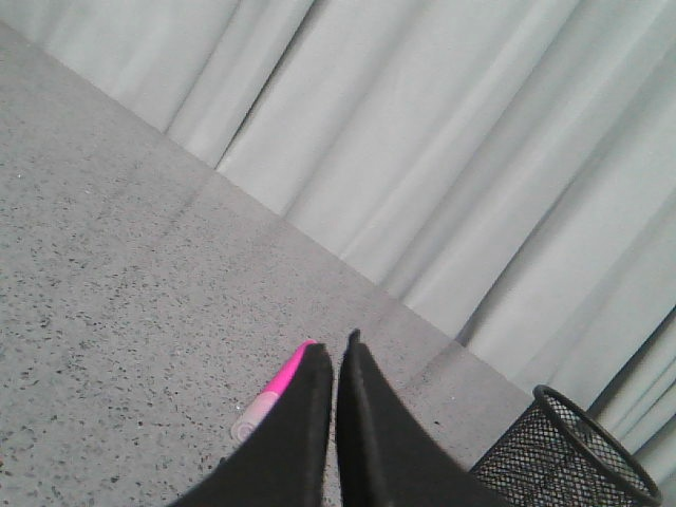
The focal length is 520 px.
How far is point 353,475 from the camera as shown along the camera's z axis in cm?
8.3

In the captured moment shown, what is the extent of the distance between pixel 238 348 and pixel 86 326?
9.9cm

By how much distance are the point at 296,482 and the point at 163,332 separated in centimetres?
25.0

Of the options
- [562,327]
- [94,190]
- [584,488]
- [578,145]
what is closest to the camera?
[584,488]

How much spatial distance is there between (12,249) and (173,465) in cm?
14.1

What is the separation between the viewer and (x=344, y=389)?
0.096m

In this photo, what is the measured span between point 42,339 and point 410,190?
0.480 meters

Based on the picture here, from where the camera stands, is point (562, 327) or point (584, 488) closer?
point (584, 488)

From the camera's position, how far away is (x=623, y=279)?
730 millimetres

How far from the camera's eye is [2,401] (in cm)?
19.4

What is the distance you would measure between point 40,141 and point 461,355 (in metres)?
0.525

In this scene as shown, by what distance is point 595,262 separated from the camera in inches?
27.01

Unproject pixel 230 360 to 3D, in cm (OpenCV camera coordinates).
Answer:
(-6.5, 7.7, 31.4)

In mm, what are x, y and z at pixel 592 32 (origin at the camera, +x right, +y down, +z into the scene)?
(303, -239, 629)

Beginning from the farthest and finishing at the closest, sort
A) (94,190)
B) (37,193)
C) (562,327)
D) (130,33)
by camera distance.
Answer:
(562,327), (130,33), (94,190), (37,193)

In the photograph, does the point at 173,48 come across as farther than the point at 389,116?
No

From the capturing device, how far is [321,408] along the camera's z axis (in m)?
0.084

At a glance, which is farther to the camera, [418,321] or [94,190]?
[418,321]

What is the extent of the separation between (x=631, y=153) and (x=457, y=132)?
0.765ft

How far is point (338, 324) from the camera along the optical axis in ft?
1.573

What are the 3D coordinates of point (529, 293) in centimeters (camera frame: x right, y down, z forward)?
(25.8, 8.2, 70.7)

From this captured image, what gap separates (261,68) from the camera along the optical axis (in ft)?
1.996

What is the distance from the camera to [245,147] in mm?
636
